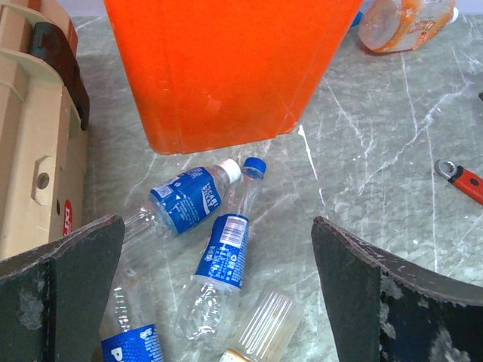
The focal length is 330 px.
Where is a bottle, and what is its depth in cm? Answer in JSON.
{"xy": [210, 301], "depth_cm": 33.8}
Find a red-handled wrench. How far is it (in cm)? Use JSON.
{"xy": [465, 180], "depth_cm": 48.6}
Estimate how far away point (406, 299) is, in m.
0.069
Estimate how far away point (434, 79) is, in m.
0.601
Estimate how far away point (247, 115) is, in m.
0.432
